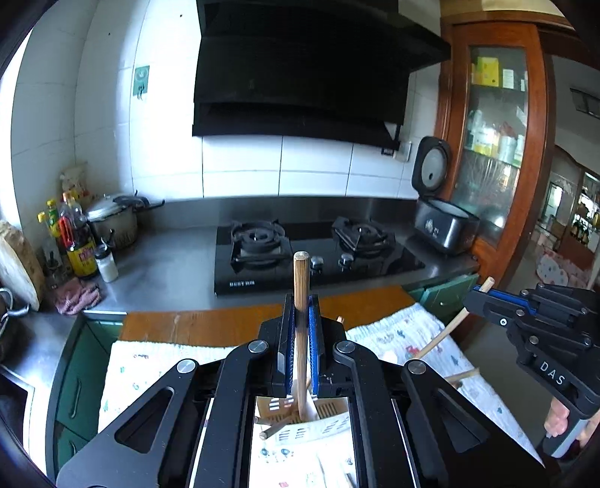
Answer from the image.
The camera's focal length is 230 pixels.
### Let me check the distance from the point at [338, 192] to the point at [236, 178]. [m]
0.476

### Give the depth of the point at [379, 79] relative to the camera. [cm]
75.4

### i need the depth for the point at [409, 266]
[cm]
79.7

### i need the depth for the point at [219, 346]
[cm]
42.3

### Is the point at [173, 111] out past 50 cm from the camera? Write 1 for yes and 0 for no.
1

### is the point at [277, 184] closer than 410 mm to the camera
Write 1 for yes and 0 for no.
0

